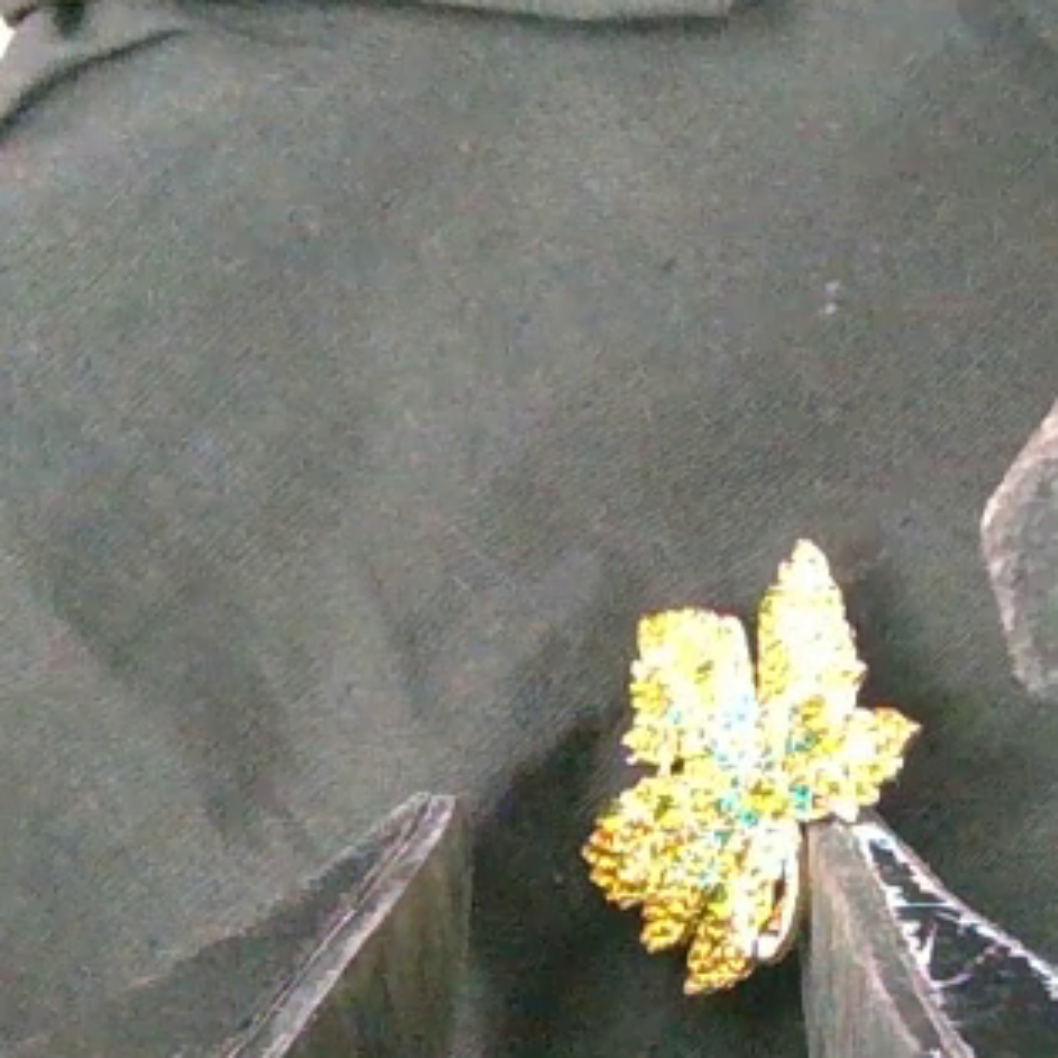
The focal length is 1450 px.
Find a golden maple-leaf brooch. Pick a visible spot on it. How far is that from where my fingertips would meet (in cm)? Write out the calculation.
Where the fingertips would meet: at (632, 822), depth ~ 14.8 cm
Golden maple-leaf brooch: at (742, 766), depth ~ 13.7 cm
Forward = object depth - fingertip depth = 13.7 - 14.8 = -1.1 cm
Right of the fingertips ~ 1.1 cm
Down from the fingertips ~ -0.7 cm
Distance = sqrt(forward**2 + right**2 + down**2) = sqrt((-1.1)**2 + 1.1**2 + (-0.7)**2) = 1.7 cm
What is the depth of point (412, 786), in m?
0.154
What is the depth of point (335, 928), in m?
0.103
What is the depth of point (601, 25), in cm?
16.2
